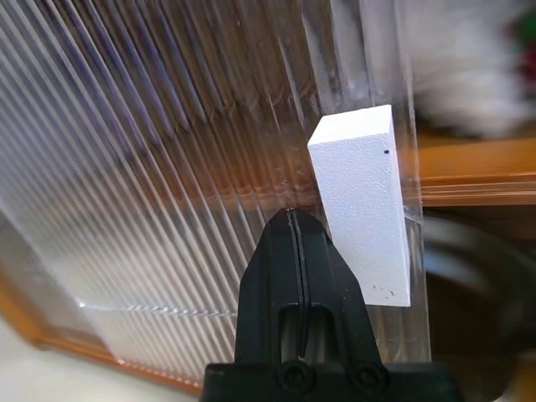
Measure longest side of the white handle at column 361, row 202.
5.5 centimeters

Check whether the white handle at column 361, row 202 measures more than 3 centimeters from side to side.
no

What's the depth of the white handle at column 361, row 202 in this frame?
8.1 centimeters

